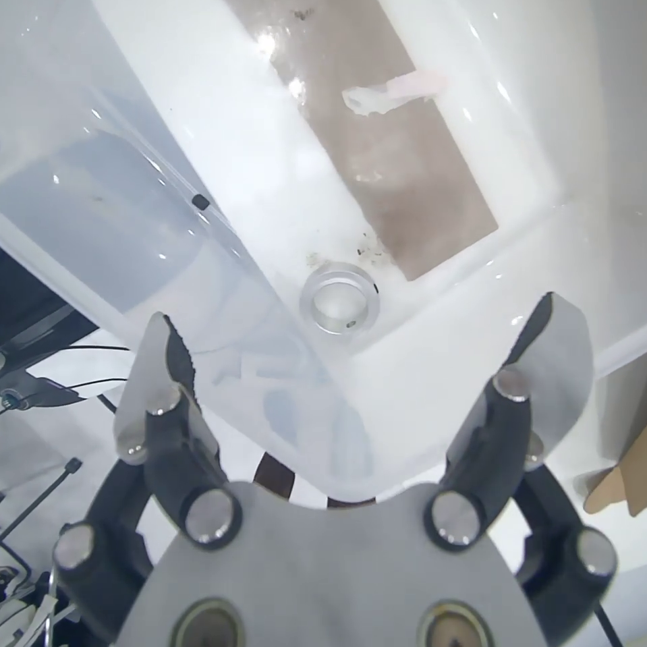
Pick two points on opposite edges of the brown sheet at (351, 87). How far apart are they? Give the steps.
Real span ≈ 5.9 cm
Endpoints: (305, 118), (406, 52)
Apparent span = √((406 - 305)² + (118 - 52)²) = 121 px
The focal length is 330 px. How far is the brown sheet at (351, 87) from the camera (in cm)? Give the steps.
Depth = focal length · real span / apparent span = 330 · 5.9 / 121 = 16.1 cm
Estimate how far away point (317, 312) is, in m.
0.218
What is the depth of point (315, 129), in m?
0.171
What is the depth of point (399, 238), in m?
0.196
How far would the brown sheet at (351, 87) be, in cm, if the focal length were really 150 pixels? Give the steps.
Depth = focal length · real span / apparent span = 150 · 5.9 / 121 = 7.3 cm
